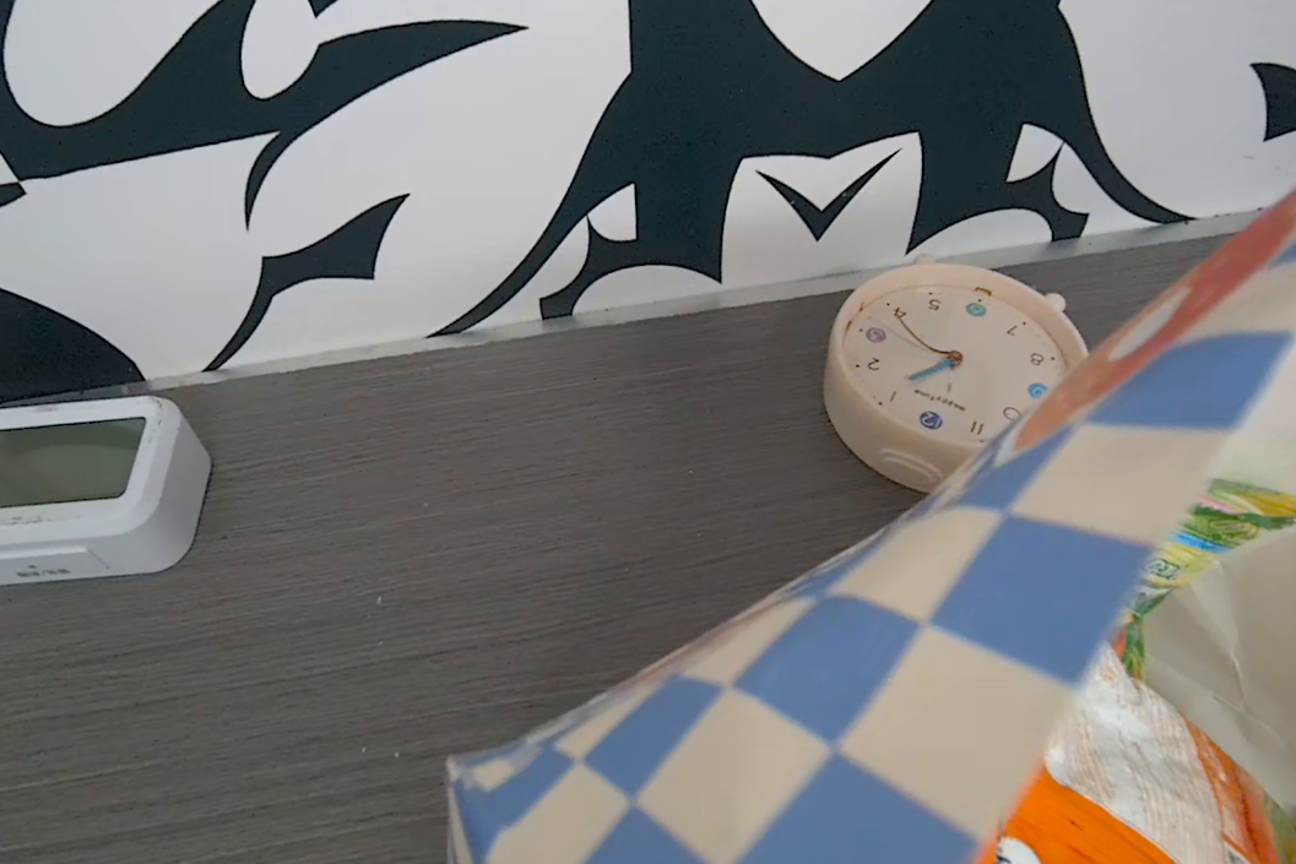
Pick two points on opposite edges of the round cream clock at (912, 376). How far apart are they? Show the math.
Actual size: about 13.2 cm
Opposite edges: (839, 436), (1024, 285)
Apparent size = sqrt((1024 - 839)^2 + (436 - 285)^2) = 239 px
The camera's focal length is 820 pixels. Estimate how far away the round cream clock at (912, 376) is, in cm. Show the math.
Distance from the camera = focal length * actual size / apparent size = 820 * 13.2 / 239 = 45.3 cm
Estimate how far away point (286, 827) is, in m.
0.34
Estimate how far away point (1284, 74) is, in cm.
48.4
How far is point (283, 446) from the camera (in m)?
0.46
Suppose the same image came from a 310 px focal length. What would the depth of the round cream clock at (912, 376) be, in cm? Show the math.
Distance from the camera = focal length * actual size / apparent size = 310 * 13.2 / 239 = 17.1 cm
